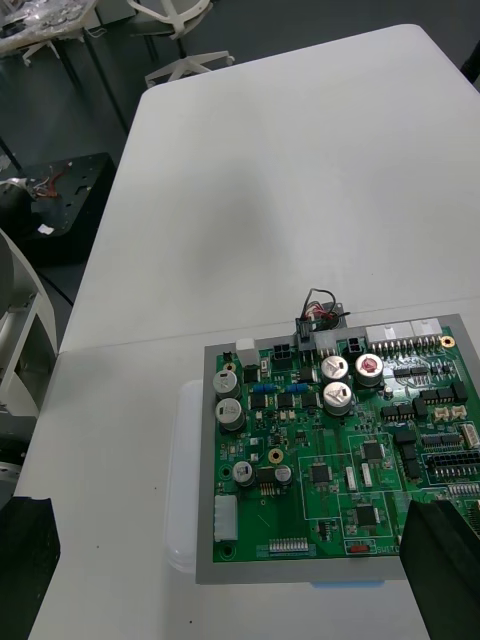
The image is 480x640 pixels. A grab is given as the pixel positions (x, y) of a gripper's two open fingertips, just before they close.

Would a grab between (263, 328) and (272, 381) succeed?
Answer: No

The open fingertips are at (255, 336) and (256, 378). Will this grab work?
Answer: Yes

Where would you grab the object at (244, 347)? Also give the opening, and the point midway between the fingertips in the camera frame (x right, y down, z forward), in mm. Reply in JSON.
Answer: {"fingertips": [[226, 377], [269, 337]], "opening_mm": 45, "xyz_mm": [10, 27, 294]}

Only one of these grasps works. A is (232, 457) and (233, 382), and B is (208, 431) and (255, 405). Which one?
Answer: B

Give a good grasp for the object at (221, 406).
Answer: [[207, 416], [259, 417]]

